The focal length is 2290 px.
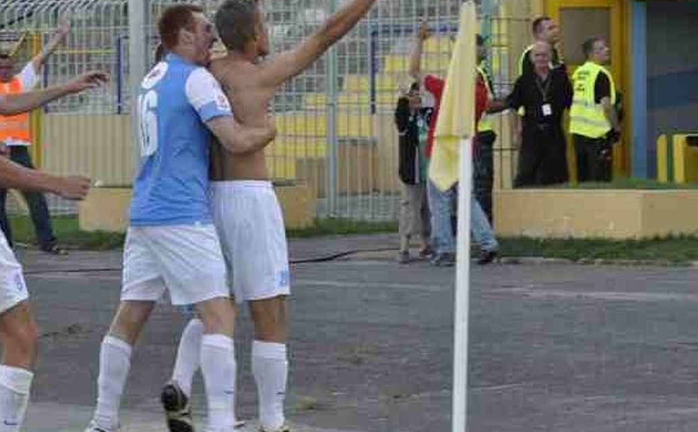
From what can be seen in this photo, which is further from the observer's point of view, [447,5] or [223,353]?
[447,5]

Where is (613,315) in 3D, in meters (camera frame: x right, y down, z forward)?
(1.75, 0.66, 15.31)

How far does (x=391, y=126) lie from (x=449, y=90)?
59.5 feet

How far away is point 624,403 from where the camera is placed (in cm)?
1154

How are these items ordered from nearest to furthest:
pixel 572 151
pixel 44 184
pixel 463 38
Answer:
pixel 463 38, pixel 44 184, pixel 572 151

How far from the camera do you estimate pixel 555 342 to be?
14022 millimetres

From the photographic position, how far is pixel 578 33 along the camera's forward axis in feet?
83.8

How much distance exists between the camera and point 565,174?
21960 millimetres

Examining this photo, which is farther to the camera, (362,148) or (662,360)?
(362,148)

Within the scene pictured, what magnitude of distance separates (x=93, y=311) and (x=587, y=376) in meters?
4.95

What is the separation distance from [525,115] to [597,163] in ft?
3.19

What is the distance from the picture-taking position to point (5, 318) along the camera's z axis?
935cm

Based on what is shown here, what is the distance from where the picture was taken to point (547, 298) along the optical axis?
54.4 ft

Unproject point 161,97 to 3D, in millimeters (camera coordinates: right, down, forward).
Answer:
(-822, -523, 10038)

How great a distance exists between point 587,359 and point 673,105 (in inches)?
524

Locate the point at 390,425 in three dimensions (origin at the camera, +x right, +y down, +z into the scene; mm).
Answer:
(201, 1009, 11065)

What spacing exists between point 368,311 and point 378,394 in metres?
3.94

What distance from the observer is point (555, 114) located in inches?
850

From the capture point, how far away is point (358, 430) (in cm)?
1089

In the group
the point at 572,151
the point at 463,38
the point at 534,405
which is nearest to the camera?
the point at 463,38

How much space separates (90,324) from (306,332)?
1627 mm

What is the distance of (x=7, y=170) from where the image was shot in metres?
9.01
